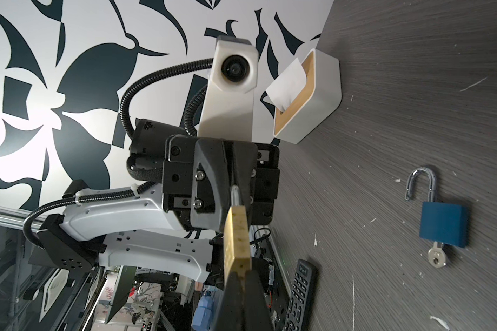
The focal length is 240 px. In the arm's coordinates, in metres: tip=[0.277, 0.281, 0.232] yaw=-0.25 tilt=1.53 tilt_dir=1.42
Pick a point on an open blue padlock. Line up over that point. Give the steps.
Open blue padlock: pixel (443, 223)
Where the gripper would land: right of the picture
Gap right in the picture ≈ 0.000 m
Gap up in the picture ≈ 0.094 m
Picture right, in the arm's axes = (cos(yaw), sin(yaw)) = (cos(-0.25), sin(-0.25)) = (0.969, -0.247)
Picture up, in the arm's axes = (-sin(yaw), cos(yaw)) = (0.247, 0.969)
Move = gap right · picture right + gap up · picture up = 0.000 · (0.969, -0.247) + 0.094 · (0.247, 0.969) = (0.023, 0.091) m
Target = tip + move = (0.277, 0.281) + (0.023, 0.091) = (0.300, 0.372) m
Length of the move = √(0.023² + 0.091²) = 0.094 m
Lined up to begin with (within 0.02 m)? 0.094 ≥ 0.02, so no
